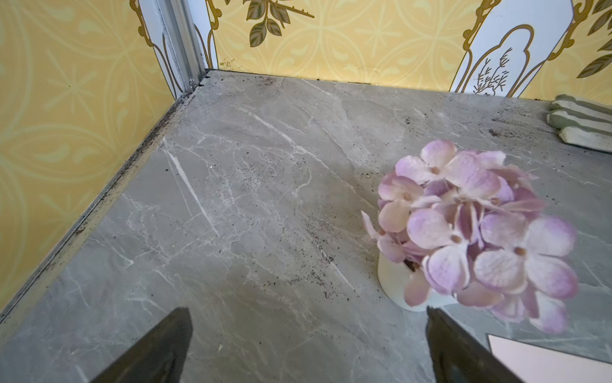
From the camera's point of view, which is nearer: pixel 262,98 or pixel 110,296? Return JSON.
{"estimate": "pixel 110,296"}
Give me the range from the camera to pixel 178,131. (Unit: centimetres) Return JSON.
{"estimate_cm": 30.8}
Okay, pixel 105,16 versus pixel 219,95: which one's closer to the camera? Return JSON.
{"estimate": "pixel 105,16"}
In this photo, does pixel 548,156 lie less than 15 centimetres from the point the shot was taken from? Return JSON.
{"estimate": false}
